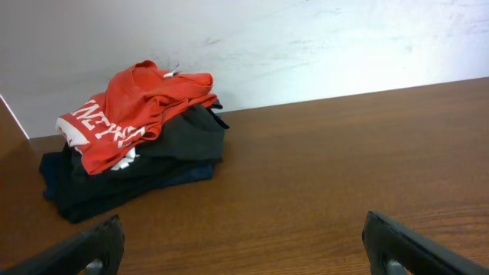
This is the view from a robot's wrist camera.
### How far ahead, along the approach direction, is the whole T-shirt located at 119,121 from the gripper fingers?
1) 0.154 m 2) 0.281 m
2)

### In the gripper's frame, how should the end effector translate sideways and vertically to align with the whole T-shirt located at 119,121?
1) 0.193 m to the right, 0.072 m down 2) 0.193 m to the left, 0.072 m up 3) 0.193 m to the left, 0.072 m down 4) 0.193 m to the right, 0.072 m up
3)

